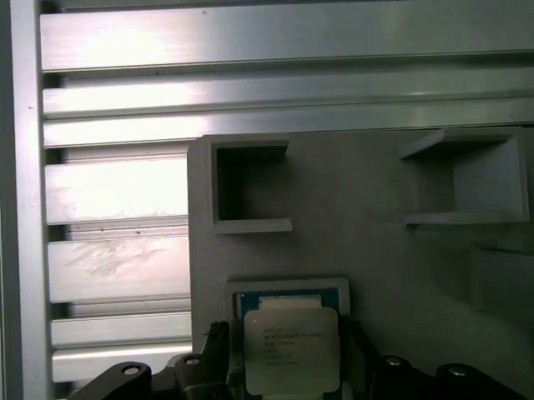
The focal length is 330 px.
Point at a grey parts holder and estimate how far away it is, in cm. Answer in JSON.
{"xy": [470, 168], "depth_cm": 15.4}
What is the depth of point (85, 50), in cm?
17.2
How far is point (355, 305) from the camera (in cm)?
16.4
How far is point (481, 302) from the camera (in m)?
0.16
